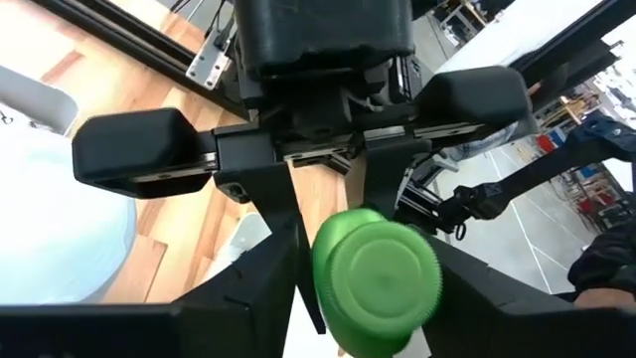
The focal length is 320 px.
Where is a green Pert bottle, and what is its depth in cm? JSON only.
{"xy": [376, 265], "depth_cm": 6.8}
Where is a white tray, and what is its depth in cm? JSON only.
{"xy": [45, 103], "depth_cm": 33.3}
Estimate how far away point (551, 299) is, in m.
0.06
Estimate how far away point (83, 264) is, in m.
0.15
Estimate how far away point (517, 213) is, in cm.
374.5
